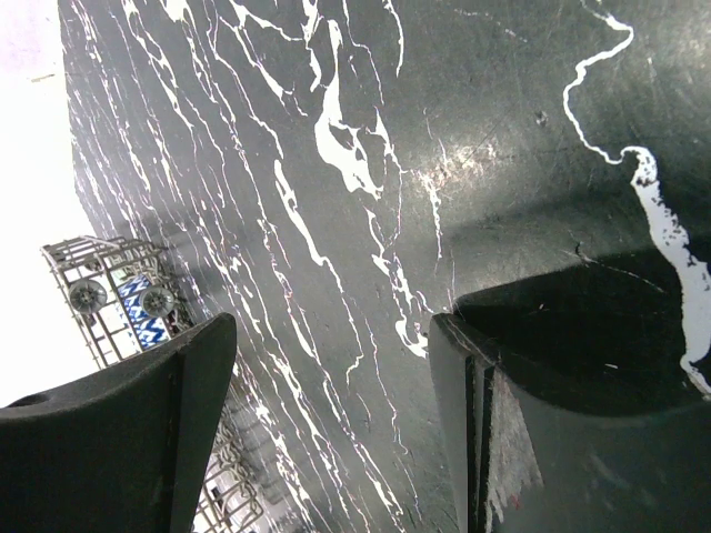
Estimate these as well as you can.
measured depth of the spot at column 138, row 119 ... 13.7 in
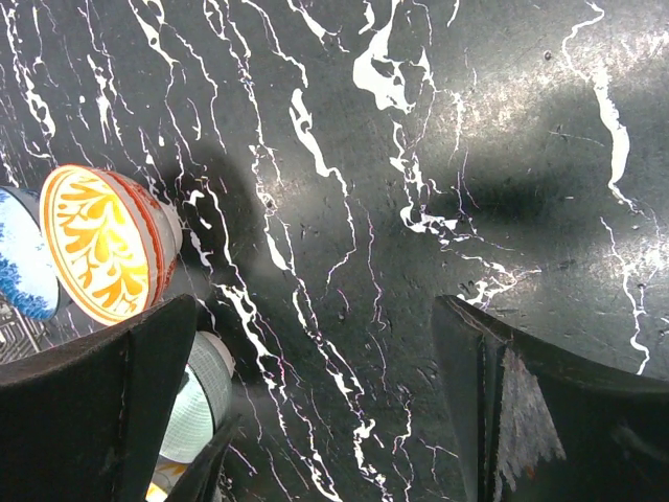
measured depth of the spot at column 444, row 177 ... 8.3 in
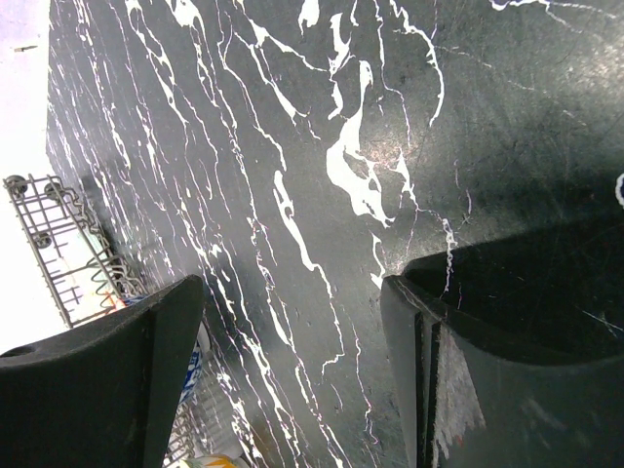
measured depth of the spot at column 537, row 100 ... 3.7 in
